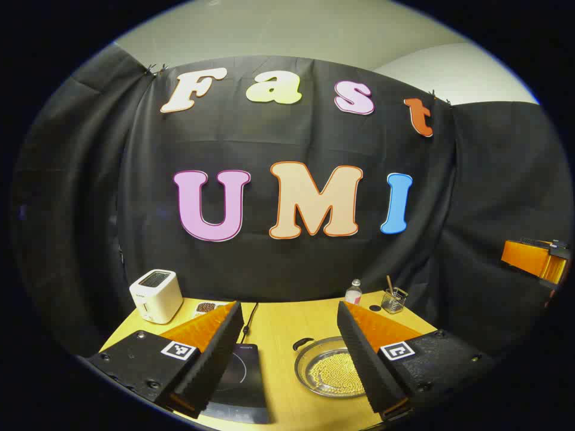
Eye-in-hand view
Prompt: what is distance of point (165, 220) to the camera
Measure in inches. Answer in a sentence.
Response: From the viewpoint of this photo, point (165, 220) is 25.6 inches away.

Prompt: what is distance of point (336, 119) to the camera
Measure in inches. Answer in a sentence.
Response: From the viewpoint of this photo, point (336, 119) is 26.7 inches away.

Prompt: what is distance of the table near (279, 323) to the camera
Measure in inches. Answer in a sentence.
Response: From the viewpoint of this photo, the table near (279, 323) is 23.1 inches away.

